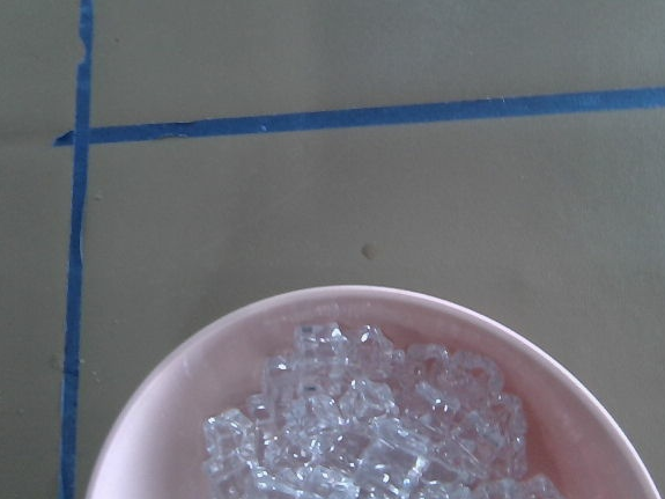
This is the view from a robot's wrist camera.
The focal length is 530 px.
I'd like the distance from the camera to point [479, 12]. Use centimetres.
Answer:
28.0 cm
Need the closer of point [334, 229] and point [300, 357] to the camera.
Answer:
point [300, 357]
Which is the closer of the two, point [56, 21] or point [547, 234]?
Answer:
point [547, 234]
Can you tell how far point [523, 4] is from the camera, in centimetres?
Answer:
27.6 cm
What depth would a depth sensor at the camera report for point [511, 193], in centimetres?
Answer:
27.2 cm
